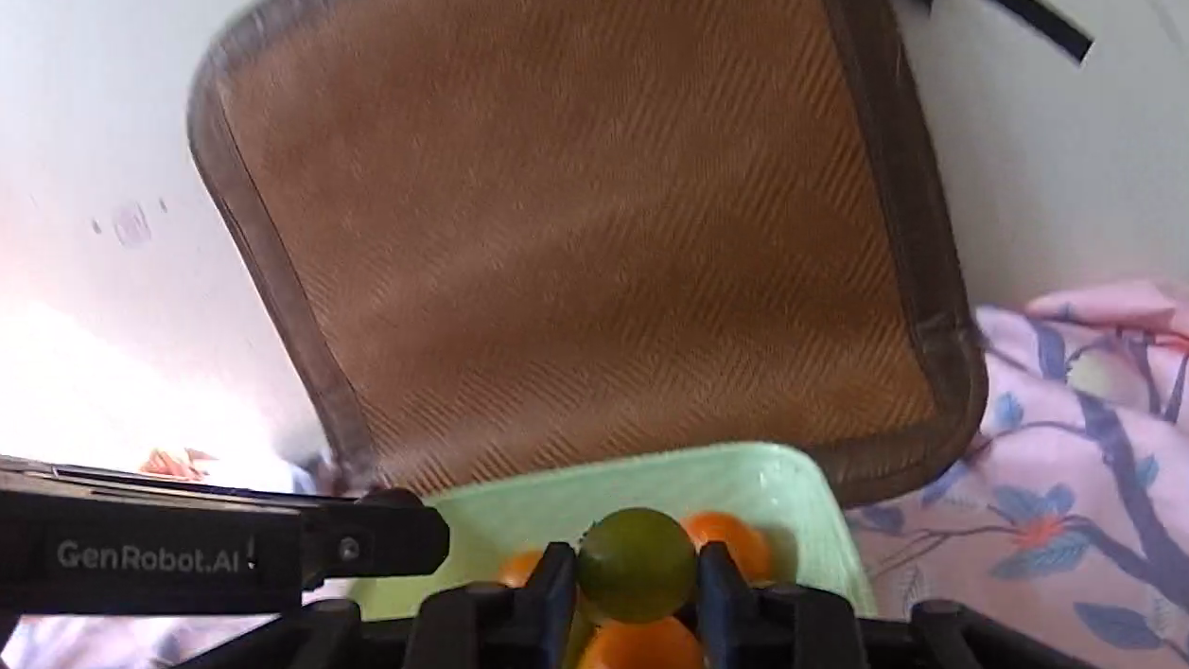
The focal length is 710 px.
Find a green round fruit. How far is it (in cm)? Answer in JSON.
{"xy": [636, 562], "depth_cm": 13.6}
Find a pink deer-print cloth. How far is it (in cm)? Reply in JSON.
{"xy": [1168, 467], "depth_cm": 24.1}
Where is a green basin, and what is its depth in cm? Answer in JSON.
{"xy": [792, 496], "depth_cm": 24.6}
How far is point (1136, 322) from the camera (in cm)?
31.3
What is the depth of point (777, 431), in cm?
35.4
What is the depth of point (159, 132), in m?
0.36
